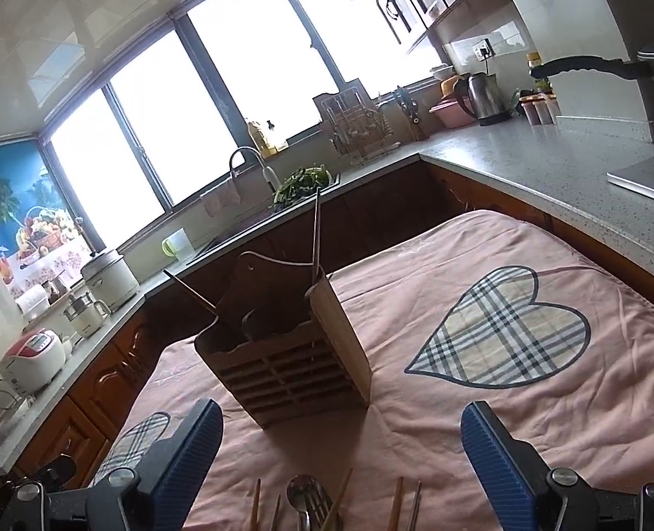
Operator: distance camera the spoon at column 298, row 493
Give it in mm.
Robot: 271 millimetres
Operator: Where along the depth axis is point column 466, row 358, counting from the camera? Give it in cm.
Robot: 34.5 centimetres
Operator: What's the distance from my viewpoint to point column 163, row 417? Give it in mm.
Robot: 529 millimetres
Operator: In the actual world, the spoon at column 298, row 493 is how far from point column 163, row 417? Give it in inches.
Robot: 14.4 inches
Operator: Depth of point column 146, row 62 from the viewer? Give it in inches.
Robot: 75.5 inches
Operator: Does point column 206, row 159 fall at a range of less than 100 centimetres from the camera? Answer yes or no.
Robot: No
